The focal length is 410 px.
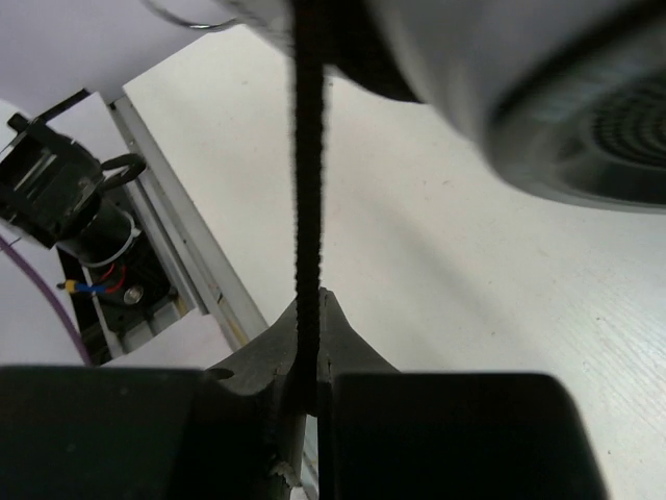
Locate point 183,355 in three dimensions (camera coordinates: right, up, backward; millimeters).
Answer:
(-129, -86, -350)

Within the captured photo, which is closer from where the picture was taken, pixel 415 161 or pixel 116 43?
pixel 415 161

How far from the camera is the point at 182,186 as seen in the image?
1.502 feet

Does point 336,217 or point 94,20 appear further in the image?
point 94,20

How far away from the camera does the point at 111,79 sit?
60.0 centimetres

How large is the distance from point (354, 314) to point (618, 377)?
0.611 ft

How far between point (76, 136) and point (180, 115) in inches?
6.18

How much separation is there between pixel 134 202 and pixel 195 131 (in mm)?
113

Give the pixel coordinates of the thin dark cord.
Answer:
[304, 156]

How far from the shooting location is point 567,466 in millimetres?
28

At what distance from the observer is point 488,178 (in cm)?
36.3

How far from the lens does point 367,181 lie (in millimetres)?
394

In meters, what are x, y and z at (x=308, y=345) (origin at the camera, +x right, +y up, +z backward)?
(-0.006, -0.020, -0.093)

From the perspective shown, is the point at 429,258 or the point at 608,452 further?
the point at 429,258

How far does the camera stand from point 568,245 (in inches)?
12.45

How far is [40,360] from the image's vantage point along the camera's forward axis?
386 millimetres

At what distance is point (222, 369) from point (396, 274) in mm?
272

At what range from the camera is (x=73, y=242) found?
367 millimetres
